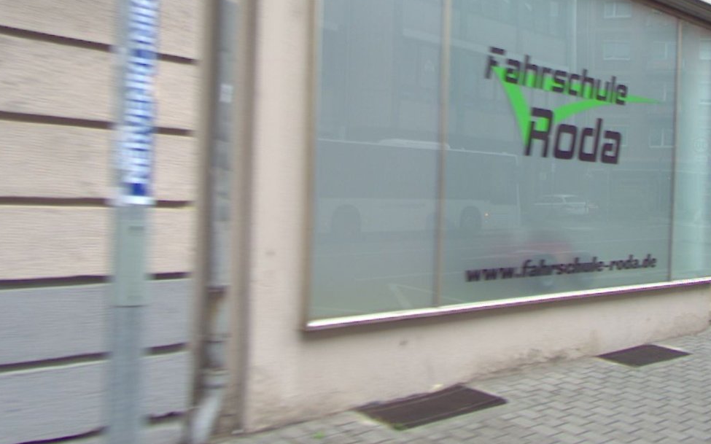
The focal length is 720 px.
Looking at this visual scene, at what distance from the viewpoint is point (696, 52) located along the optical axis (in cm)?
739

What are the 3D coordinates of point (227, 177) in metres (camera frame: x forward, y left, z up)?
(3.96, 0.70, 0.24)

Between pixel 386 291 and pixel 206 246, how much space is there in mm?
1753

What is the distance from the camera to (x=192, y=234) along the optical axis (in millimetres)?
3830

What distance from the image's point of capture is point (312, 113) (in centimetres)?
423

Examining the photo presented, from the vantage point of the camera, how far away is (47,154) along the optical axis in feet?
11.0

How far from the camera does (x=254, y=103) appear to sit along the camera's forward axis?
410cm

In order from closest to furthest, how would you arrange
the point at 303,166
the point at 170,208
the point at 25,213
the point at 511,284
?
the point at 25,213 < the point at 170,208 < the point at 303,166 < the point at 511,284

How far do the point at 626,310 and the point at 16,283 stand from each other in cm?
520

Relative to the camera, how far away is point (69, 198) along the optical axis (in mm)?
3359

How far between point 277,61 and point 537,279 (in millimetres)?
2789

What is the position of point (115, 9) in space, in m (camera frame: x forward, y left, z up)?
(3.48, 1.15, 0.98)

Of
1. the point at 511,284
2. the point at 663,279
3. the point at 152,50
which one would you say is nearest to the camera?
the point at 152,50

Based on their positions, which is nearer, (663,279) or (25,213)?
(25,213)

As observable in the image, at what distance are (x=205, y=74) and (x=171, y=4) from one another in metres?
0.42

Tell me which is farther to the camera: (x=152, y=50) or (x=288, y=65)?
(x=288, y=65)

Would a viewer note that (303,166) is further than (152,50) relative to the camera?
Yes

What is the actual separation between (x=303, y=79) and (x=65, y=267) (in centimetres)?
167

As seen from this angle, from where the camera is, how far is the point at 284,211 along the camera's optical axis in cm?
420

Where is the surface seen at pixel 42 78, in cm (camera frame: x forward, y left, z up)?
(331, 143, 63)

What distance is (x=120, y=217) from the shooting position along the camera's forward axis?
357 cm

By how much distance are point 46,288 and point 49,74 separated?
0.95 m

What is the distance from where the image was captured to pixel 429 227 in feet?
19.6
